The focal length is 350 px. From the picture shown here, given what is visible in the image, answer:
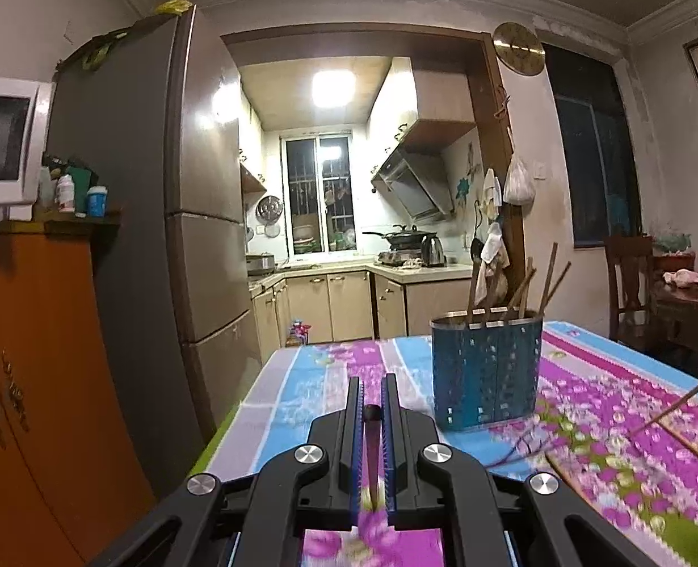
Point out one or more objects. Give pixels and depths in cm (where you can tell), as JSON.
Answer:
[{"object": "chopstick", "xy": [372, 452]}, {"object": "orange cabinet", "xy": [2, 372]}, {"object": "blue perforated utensil holder", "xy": [486, 372], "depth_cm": 39.2}, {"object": "fridge", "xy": [200, 190], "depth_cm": 95.1}]

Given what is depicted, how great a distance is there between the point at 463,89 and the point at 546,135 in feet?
1.87

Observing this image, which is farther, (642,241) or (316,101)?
(316,101)

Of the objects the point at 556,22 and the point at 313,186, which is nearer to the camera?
the point at 556,22

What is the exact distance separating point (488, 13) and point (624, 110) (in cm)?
123.7

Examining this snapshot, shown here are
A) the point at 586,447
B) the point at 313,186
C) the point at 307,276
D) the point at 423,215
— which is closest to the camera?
the point at 586,447

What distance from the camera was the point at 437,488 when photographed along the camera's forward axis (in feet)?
0.21

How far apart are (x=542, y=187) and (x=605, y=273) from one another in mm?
689

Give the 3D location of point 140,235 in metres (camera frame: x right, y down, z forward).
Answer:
(-0.577, -0.135, 0.838)

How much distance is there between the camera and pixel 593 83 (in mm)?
1669

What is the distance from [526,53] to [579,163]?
0.73 m

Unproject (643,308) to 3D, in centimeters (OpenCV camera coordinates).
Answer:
(180.2, 14.0, 158.0)

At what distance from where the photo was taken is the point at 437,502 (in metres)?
0.06

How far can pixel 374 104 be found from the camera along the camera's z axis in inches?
116.67

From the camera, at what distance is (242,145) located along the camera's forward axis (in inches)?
94.98

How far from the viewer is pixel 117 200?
827mm

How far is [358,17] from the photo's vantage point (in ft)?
4.68

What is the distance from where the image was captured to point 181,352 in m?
0.87
